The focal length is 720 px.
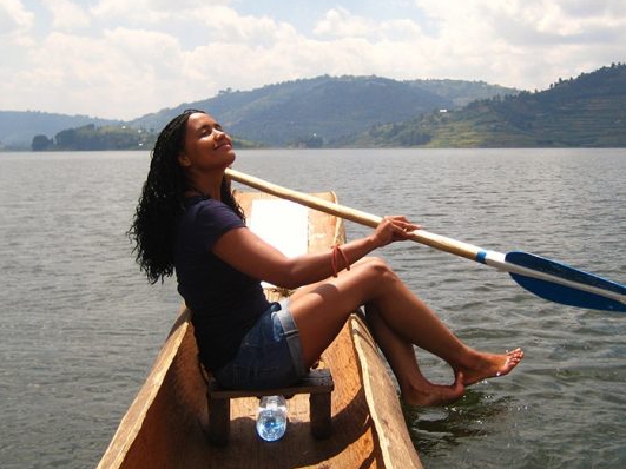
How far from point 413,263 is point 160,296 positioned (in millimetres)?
5857

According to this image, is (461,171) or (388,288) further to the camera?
(461,171)

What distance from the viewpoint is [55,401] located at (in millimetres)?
9042

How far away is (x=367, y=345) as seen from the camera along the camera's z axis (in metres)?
6.09

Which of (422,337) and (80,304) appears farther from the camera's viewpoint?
(80,304)

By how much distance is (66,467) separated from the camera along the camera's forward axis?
7294mm

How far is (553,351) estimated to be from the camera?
387 inches

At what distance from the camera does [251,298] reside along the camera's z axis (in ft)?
17.5

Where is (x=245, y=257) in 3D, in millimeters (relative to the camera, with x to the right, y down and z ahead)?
(-450, 155, 4886)

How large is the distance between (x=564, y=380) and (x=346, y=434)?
426cm

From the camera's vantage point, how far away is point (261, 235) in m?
11.7

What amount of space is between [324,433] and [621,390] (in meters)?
4.49

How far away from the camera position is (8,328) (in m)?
12.6

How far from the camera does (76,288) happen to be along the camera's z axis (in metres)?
15.9

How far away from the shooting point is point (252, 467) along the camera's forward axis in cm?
533

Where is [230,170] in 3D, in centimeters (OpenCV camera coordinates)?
(-90, -71, 793)

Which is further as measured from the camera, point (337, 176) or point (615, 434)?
point (337, 176)

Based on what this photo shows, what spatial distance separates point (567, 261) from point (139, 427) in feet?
46.4

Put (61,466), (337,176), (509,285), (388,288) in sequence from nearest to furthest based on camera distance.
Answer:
(388,288)
(61,466)
(509,285)
(337,176)

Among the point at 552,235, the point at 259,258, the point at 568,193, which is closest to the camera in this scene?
the point at 259,258

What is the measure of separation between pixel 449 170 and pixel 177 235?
7112cm

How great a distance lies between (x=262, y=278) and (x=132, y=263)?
583 inches

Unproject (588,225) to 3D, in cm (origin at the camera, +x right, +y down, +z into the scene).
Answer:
(900, -28, 2283)
